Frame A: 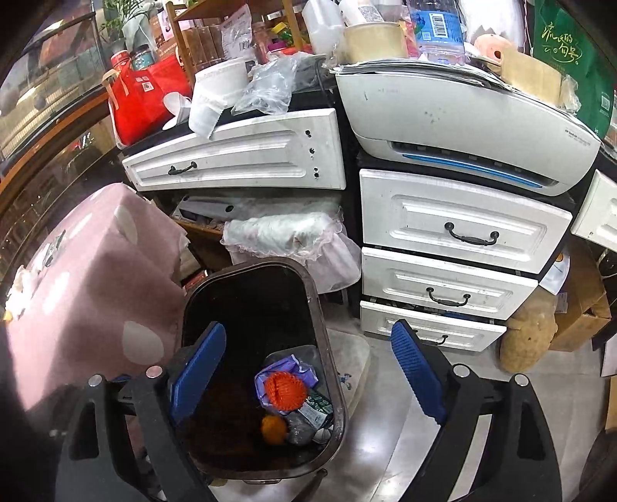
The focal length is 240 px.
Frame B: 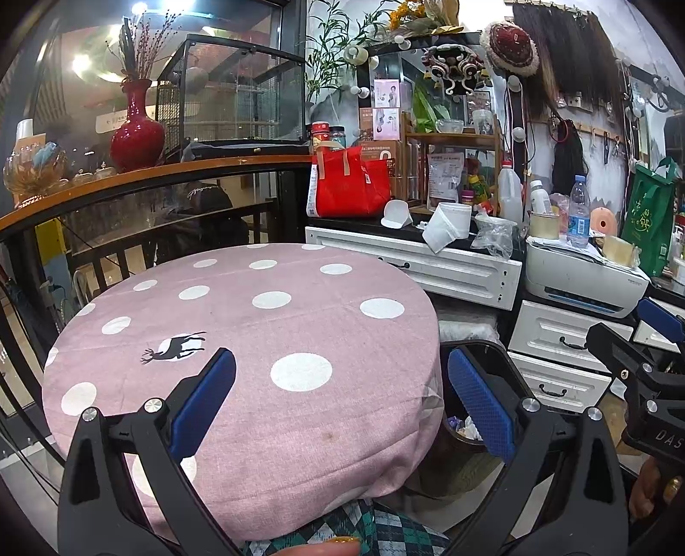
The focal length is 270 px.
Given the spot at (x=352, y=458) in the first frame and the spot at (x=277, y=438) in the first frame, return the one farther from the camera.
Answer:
spot at (x=352, y=458) in the first frame
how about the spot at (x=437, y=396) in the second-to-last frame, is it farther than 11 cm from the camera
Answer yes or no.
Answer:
No.
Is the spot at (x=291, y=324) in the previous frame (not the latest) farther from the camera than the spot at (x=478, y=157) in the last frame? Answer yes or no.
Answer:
No.
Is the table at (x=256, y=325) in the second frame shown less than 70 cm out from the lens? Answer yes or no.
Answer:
Yes.
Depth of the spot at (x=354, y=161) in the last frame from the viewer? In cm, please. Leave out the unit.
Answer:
86.7
